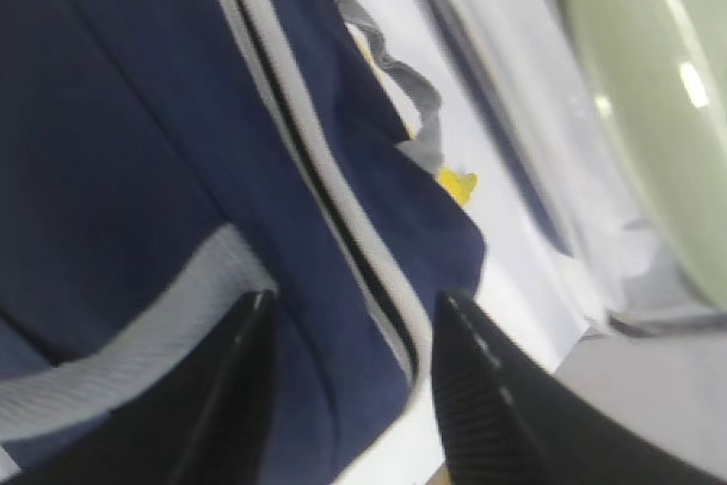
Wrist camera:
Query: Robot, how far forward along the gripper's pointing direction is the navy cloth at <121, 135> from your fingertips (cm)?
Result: 4 cm.
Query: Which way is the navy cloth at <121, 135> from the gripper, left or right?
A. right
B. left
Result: B.
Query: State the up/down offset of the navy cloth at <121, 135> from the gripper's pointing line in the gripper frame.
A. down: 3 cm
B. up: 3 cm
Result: B.
